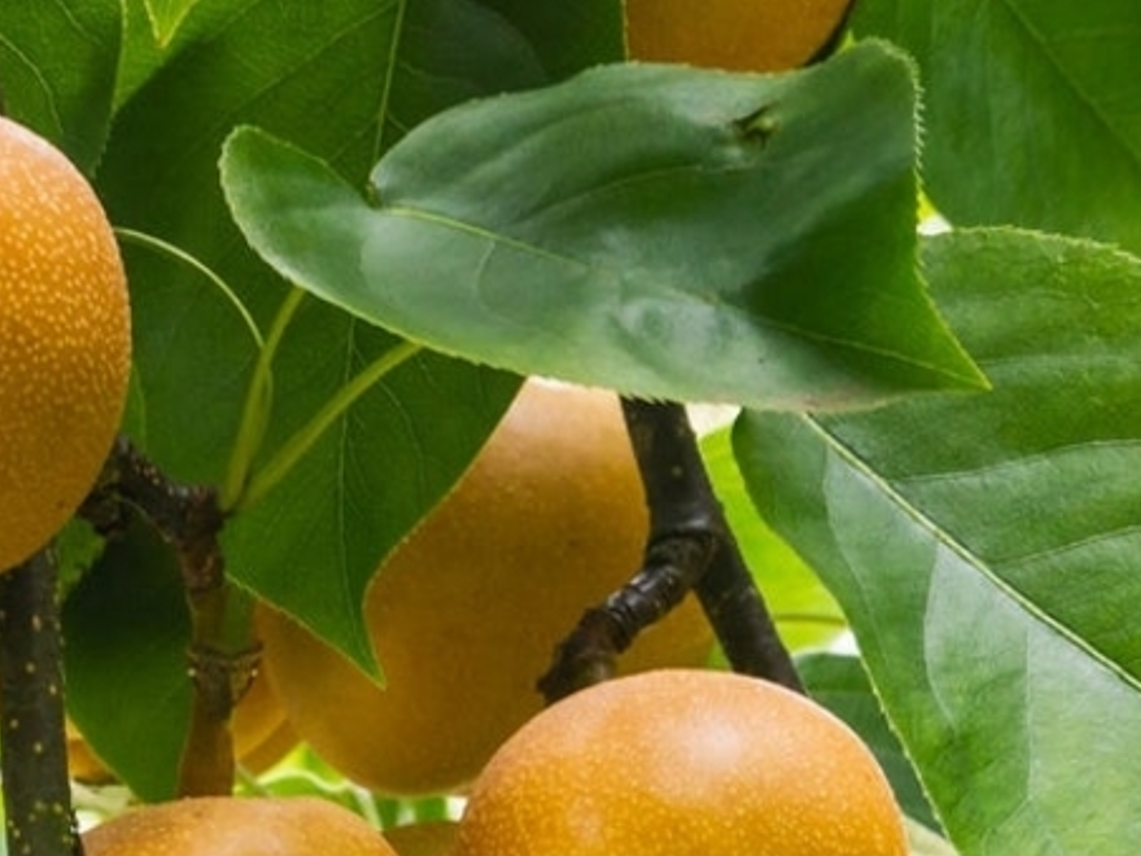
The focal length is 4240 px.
### Depth of the green leaf near (x=637, y=233) from the viewer?
(1) 58 inches
(2) 125 inches
(3) 26 inches
(3)

